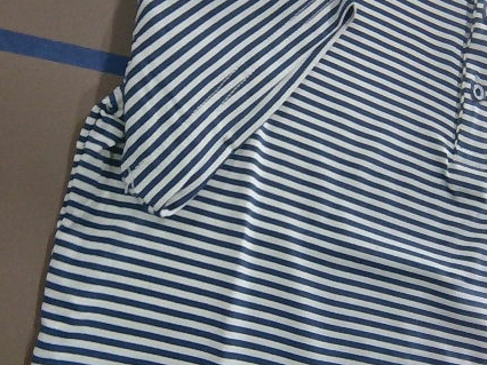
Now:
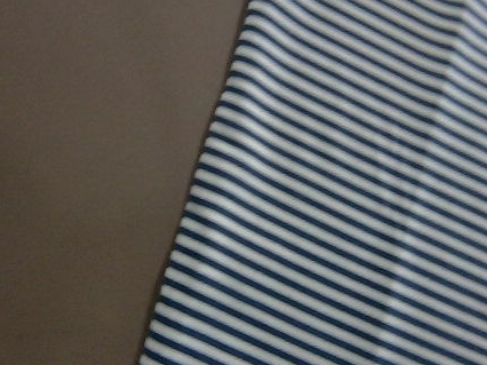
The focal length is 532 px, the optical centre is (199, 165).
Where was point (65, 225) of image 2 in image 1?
out of view
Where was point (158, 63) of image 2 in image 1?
out of view
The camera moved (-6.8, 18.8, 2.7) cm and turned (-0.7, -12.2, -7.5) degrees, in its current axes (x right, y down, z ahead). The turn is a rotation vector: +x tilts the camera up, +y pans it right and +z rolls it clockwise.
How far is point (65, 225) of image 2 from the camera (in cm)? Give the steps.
Same point in image 1: out of view, so can't triangulate
Depth by eye ~ 19.1 cm
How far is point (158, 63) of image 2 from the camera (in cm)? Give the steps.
Same point in image 1: out of view, so can't triangulate
Depth by eye ~ 19.9 cm
